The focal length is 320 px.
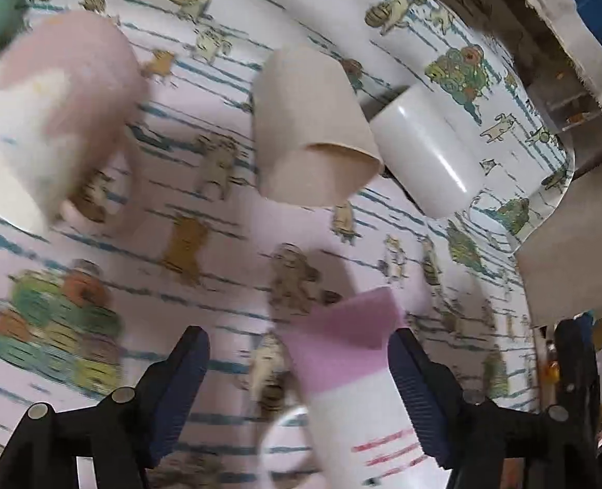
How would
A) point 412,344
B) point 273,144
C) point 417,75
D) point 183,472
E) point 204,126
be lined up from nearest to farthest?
point 412,344 < point 183,472 < point 273,144 < point 204,126 < point 417,75

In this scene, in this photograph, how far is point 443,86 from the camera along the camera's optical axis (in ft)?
0.88

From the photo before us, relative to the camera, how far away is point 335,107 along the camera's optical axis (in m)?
0.18

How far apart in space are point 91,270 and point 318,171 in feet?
0.56

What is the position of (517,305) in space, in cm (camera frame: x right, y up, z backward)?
(31.4, -8.7, -38.0)

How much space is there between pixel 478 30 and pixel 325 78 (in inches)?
9.12

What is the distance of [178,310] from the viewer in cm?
15.6

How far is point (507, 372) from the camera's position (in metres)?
0.31

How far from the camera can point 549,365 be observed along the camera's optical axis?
37.3 cm

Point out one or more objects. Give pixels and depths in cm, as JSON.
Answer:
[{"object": "cat-print cloth", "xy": [205, 265], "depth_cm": 17.4}, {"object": "glossy pink-and-white handled mug", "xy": [364, 413], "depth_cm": 12.1}]

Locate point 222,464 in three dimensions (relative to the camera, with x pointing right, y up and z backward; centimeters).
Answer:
(-4.0, -11.4, -13.3)

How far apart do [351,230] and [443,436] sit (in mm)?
191

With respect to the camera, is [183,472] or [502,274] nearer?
[183,472]

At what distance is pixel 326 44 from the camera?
23.9 cm

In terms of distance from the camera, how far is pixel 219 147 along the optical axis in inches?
8.17

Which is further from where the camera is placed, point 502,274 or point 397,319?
point 502,274

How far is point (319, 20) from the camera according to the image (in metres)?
0.22

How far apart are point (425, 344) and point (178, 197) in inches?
8.43
